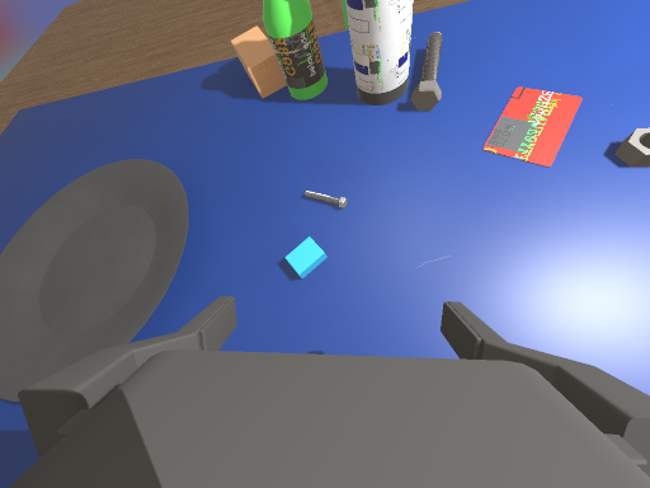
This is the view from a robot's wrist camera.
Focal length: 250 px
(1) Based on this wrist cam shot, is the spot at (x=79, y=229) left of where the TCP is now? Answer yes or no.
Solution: Yes
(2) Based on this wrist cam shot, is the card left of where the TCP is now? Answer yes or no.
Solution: No
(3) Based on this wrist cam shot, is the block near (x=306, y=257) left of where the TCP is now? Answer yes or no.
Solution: Yes
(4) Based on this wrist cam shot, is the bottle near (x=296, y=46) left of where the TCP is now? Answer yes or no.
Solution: Yes
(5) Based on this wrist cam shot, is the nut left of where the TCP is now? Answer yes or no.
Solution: No
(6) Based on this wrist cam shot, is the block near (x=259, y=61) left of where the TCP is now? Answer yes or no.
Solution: Yes
